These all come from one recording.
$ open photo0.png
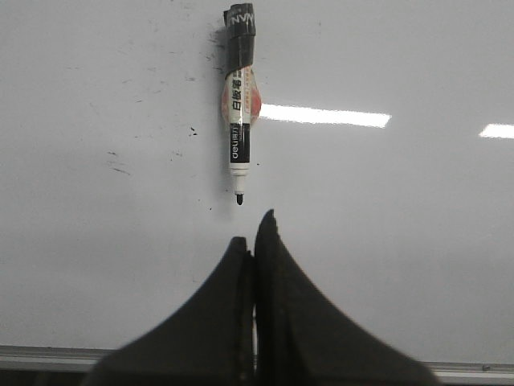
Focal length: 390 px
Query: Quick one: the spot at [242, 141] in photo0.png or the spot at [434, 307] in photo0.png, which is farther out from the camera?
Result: spot at [434, 307] in photo0.png
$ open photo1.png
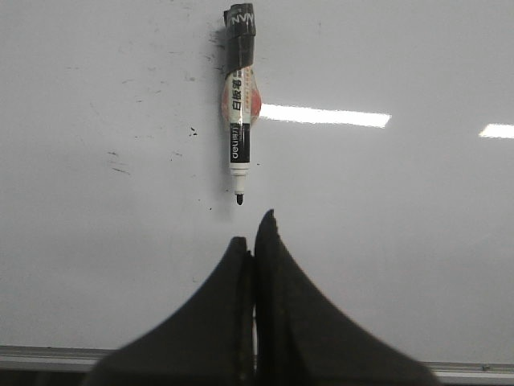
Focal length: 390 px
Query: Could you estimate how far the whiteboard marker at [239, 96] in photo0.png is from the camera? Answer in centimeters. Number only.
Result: 27.0
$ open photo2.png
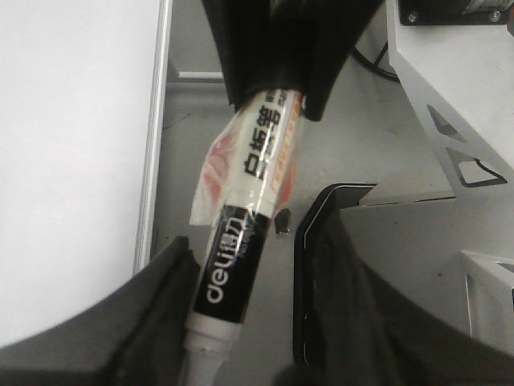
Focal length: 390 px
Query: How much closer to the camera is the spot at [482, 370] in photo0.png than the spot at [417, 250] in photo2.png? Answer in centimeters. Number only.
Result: 26.4
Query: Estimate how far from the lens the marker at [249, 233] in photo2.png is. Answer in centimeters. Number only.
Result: 10.6
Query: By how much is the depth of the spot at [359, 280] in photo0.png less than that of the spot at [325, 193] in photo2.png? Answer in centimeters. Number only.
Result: 70.1
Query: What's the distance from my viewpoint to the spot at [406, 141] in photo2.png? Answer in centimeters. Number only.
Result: 113.9
